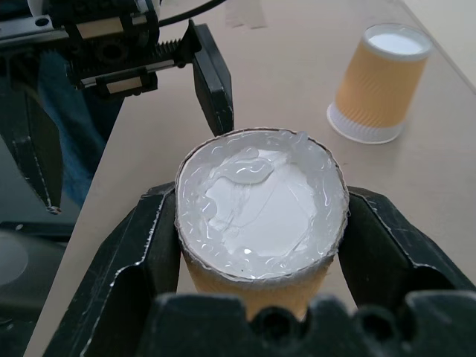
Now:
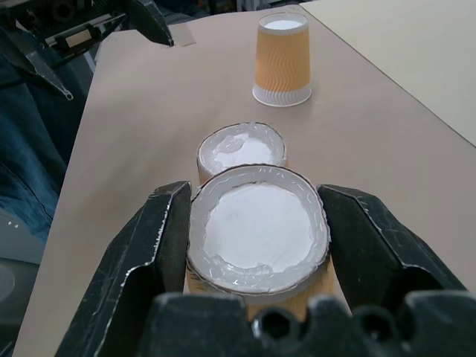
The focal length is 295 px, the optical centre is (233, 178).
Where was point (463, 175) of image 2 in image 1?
out of view
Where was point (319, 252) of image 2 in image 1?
moved
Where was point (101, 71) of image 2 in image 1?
hidden
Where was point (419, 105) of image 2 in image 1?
out of view
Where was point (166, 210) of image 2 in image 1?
on the gripper
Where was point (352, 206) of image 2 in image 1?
on the gripper
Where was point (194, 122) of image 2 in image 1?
hidden
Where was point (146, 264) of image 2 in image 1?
on the gripper
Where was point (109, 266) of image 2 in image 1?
on the gripper
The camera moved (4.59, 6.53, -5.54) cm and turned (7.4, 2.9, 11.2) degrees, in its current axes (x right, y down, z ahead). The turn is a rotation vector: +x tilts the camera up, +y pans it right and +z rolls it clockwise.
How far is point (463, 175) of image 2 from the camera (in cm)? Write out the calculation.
Match in image 1: out of view, so can't triangulate
Depth ≈ 25.3 cm
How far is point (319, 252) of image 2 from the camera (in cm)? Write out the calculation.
Match in image 1: it moved, so can't triangulate
Depth ≈ 8.5 cm
